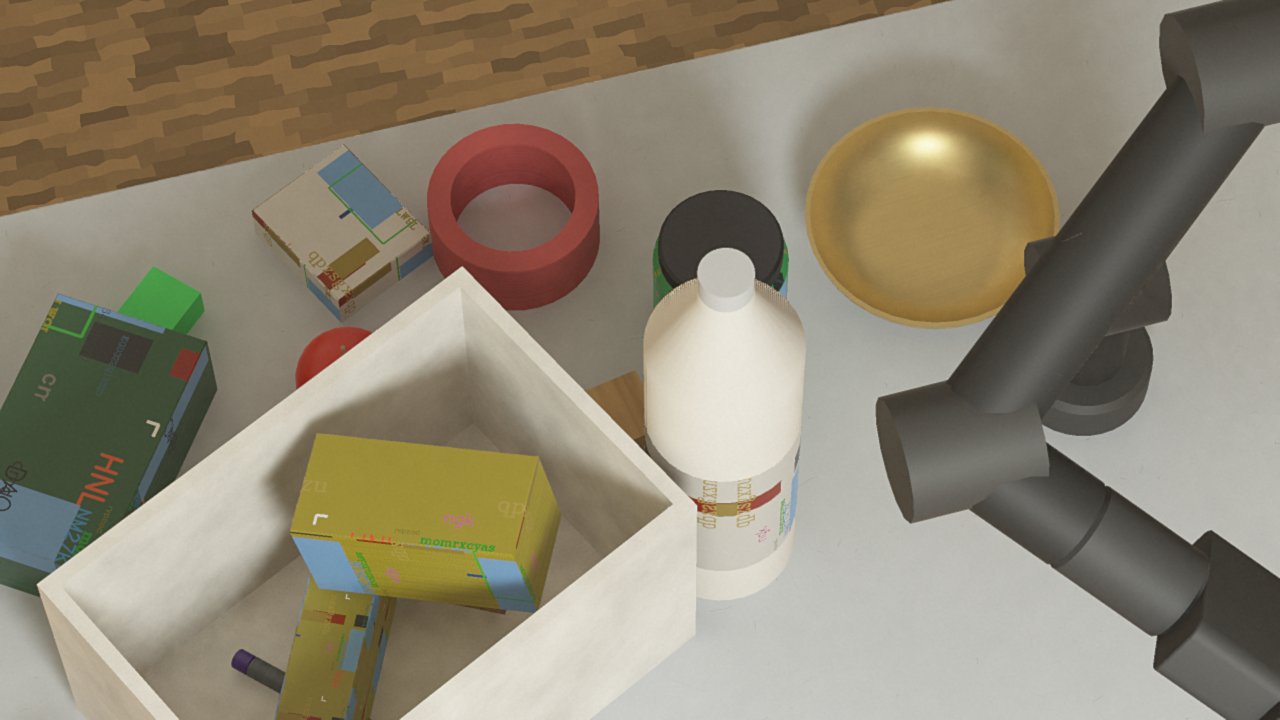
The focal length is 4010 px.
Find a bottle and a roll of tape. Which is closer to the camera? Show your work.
Bottle: at (729, 418), depth ≈ 214.8 cm
Roll of tape: at (516, 165), depth ≈ 246.7 cm
Depths: 214.8 < 246.7
Closer: bottle
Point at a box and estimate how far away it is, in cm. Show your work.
Pixel: (426, 522)
Opposite edges: (296, 506), (555, 536)
Size in pixels = √((555 - 296)² + (536 - 506)²) = 261 px
Actual size ≈ 14.5 cm
Distance from the camera = focal length · actual size / size in pixels = 4010 · 14.5 / 261 = 222.8 cm
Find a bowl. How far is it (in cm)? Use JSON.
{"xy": [928, 216], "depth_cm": 246.8}
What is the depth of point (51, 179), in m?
3.476
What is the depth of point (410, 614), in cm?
234.4
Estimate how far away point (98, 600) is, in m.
2.216
